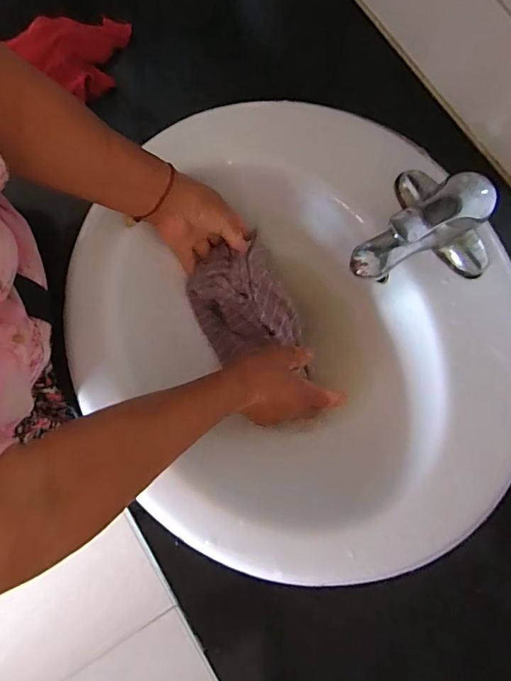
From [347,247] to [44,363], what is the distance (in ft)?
1.171

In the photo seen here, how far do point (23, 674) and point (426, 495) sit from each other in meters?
1.200

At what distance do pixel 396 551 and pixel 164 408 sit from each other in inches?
9.83

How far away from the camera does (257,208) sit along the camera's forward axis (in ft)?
1.787

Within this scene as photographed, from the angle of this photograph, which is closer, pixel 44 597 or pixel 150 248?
pixel 150 248

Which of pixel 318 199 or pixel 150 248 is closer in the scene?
pixel 318 199

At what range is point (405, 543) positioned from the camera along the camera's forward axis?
443mm

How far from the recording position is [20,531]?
26.4 centimetres

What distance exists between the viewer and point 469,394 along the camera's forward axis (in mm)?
468

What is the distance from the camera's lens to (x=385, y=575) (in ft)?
1.471

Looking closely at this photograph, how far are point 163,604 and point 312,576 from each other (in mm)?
919

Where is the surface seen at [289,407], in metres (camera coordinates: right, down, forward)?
(0.035, 0.068, 0.491)

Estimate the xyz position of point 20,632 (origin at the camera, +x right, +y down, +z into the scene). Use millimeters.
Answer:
(-597, 735, 1176)

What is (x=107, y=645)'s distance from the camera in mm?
1156

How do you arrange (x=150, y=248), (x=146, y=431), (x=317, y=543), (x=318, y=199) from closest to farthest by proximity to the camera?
(x=146, y=431) < (x=317, y=543) < (x=318, y=199) < (x=150, y=248)

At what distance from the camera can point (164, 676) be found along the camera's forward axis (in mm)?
1258

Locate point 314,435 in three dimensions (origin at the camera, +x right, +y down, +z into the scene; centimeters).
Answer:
(6.6, 10.6, 54.0)

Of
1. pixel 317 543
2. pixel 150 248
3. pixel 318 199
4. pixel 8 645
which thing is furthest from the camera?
pixel 8 645

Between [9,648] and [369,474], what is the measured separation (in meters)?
1.179

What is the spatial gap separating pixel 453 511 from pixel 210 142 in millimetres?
447

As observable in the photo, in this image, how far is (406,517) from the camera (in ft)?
1.477

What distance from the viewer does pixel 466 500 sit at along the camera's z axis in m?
0.452
